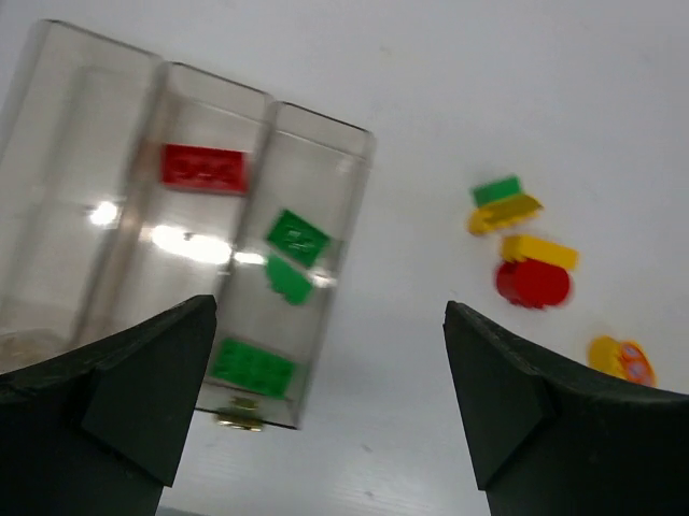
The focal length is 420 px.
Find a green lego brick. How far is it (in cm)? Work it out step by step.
Position in the image: (248, 366)
Opposite edges: (218, 355), (289, 382)
Size in pixels = √((289 − 218)² + (382 − 355)²) = 76 px
Actual size ≈ 6.1 cm
Depth = focal length × actual size / size in pixels = 420 × 6.1 / 76 = 33.7 cm
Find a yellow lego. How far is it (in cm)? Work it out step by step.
Position in the image: (520, 247)
Opposite edges: (501, 246), (577, 256)
Size in pixels = √((577 − 501)² + (256 − 246)²) = 77 px
Actual size ≈ 6.9 cm
Depth = focal length × actual size / size in pixels = 420 × 6.9 / 77 = 37.6 cm
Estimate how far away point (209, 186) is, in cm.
32.5
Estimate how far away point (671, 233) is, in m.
0.45
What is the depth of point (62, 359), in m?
0.09
